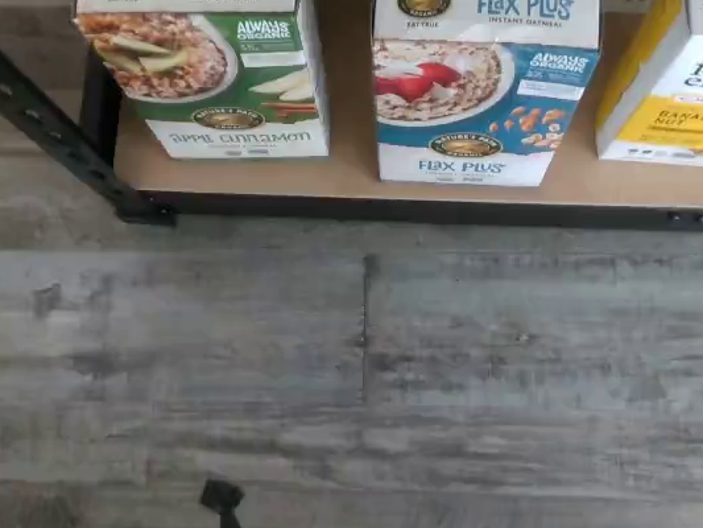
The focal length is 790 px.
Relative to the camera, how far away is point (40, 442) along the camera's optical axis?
689 mm

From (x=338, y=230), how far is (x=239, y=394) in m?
0.166

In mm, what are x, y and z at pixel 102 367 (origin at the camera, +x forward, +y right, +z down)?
(698, -215, 90)

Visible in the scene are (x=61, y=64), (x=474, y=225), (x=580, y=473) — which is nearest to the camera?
(x=580, y=473)

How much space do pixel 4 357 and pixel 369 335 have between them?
318 mm

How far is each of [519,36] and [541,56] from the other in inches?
0.72

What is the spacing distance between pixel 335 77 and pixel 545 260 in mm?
238

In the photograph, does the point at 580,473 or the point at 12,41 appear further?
the point at 12,41

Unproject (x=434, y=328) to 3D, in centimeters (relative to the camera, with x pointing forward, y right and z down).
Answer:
(68.2, 7.2, 5.5)

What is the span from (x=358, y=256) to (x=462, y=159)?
167 mm

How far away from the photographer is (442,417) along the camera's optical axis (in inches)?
26.17

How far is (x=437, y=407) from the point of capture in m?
0.667

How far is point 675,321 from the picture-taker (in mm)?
670

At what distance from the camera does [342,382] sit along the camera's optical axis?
2.224ft

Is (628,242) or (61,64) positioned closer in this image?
(628,242)

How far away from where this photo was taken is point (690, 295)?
67.4 centimetres

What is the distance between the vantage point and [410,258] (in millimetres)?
697

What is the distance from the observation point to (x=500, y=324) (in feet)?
2.226

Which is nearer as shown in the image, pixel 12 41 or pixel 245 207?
pixel 245 207

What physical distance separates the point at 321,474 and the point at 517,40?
39.5cm

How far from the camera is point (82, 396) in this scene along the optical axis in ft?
2.278

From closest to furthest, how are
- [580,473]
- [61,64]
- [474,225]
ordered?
[580,473], [474,225], [61,64]

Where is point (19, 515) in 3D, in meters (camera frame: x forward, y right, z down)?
(0.679, -0.278, 0.211)
